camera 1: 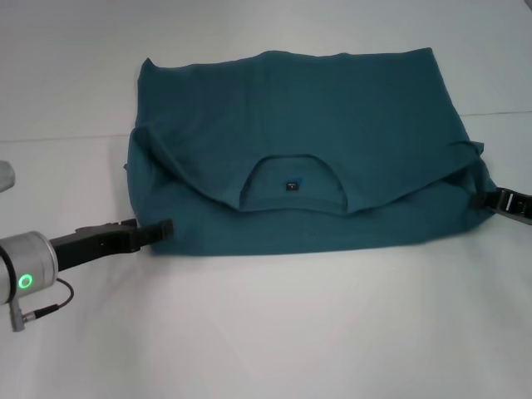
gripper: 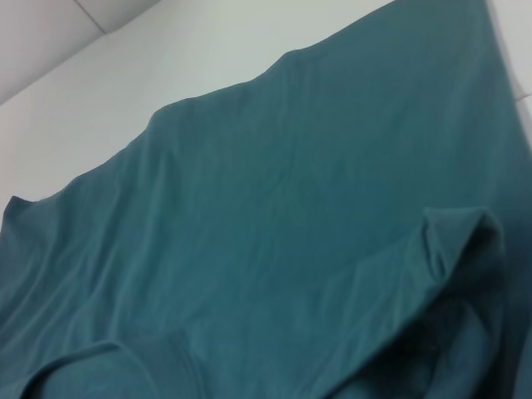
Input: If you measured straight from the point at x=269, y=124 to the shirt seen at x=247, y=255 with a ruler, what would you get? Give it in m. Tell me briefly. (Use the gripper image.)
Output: Straight line: 0.137 m.
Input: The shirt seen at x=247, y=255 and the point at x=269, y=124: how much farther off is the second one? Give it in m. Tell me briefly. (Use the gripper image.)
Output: Roughly 0.094 m farther from the camera.
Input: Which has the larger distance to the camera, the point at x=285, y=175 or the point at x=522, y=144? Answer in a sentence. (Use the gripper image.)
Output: The point at x=285, y=175, it's more distant.
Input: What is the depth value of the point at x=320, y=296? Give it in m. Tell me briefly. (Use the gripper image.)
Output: About 0.322 m from the camera.
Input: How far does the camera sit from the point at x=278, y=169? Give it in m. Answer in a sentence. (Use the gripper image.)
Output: It's roughly 0.429 m from the lens.
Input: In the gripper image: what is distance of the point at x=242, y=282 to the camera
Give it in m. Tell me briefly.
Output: 0.369 m.
